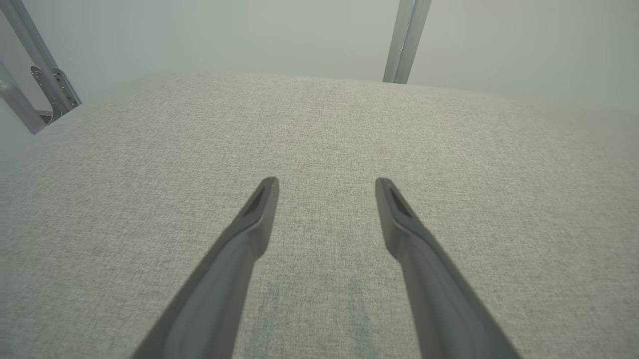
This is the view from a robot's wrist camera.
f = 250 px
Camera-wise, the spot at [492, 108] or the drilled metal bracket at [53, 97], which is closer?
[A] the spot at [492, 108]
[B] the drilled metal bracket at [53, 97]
A
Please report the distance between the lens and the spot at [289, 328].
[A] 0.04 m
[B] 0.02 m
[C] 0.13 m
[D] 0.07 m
C
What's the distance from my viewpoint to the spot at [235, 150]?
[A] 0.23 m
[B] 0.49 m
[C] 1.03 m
A
